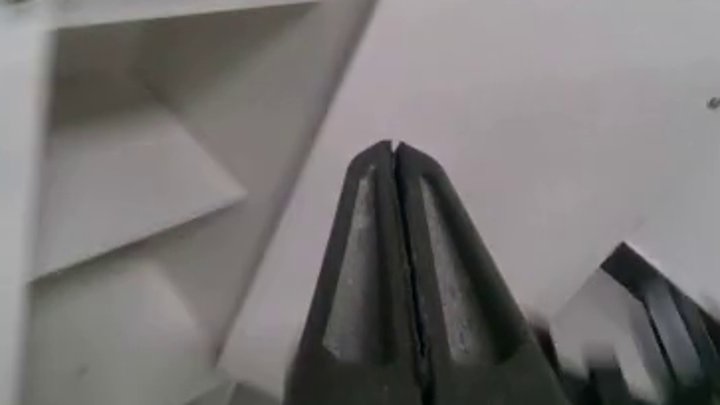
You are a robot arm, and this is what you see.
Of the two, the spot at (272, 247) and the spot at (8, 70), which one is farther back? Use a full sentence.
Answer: Looking at the spot at (272, 247) and the spot at (8, 70), the one further back is the spot at (272, 247).
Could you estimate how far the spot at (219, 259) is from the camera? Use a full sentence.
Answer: From the lens, the spot at (219, 259) is about 645mm away.
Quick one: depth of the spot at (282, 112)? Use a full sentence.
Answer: Along the camera's viewing axis, the spot at (282, 112) is 543mm out.
